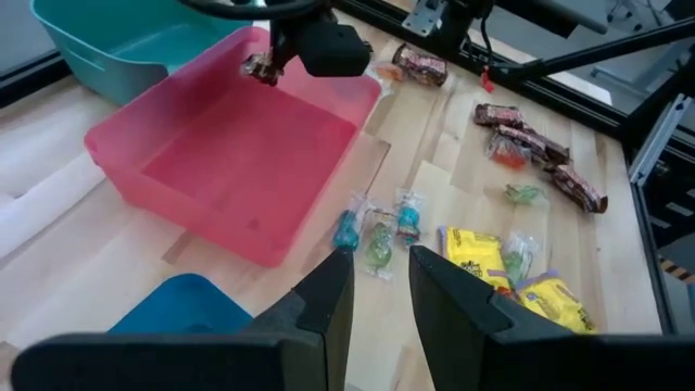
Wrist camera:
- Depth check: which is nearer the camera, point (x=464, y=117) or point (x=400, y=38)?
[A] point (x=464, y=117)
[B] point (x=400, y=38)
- [A]
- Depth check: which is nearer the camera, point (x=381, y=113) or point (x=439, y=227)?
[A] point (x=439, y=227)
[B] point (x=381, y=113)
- [A]
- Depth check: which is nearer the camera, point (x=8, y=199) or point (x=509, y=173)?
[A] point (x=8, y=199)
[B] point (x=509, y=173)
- [A]
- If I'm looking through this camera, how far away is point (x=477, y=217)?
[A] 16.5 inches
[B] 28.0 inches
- [A]
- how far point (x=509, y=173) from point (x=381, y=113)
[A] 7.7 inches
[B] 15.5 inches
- [A]
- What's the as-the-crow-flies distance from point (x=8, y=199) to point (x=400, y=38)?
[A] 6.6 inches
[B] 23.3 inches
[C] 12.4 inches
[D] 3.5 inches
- [B]
